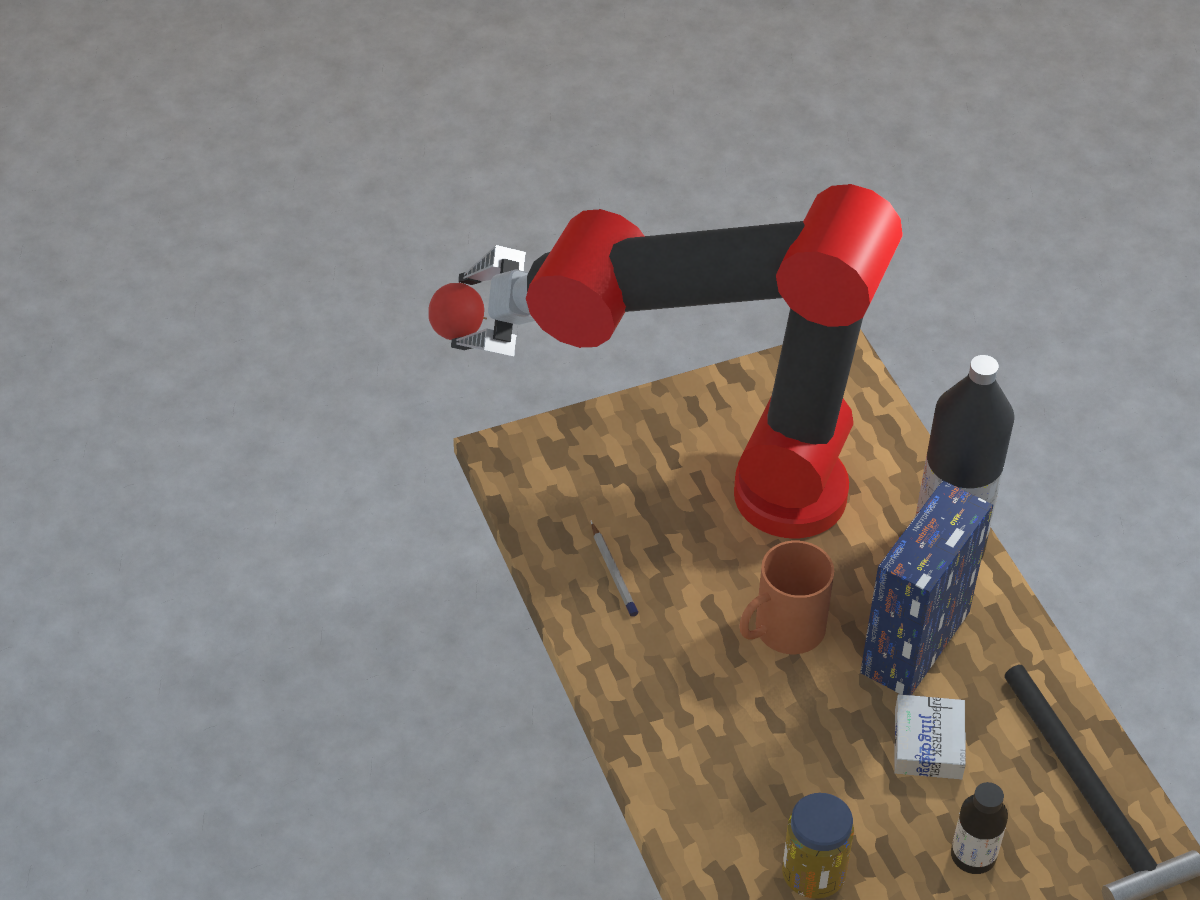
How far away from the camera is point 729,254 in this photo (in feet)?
7.728

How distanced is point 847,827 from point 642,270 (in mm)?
627

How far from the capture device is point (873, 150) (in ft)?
14.608

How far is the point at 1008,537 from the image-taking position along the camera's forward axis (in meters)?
3.795

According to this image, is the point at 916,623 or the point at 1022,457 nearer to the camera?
the point at 916,623

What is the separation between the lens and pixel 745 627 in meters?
2.479

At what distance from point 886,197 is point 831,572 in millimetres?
2017

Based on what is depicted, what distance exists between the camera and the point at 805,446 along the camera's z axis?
2544 mm

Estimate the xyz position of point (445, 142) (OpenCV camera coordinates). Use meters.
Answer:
(-0.312, -0.621, 4.457)

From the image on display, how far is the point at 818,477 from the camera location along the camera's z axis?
2548 mm

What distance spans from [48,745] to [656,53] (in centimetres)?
200.2

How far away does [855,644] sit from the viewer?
99.90 inches

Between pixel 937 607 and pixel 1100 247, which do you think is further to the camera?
pixel 1100 247

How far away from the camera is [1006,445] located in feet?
8.083

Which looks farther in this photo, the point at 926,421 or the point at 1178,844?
the point at 926,421

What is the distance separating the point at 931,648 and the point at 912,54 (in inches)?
96.13

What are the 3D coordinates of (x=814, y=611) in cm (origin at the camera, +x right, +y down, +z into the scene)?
(24.0, 18.1, 247.4)

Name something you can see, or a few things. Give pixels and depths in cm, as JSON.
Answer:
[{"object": "hammer", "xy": [1103, 803], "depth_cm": 237.1}]
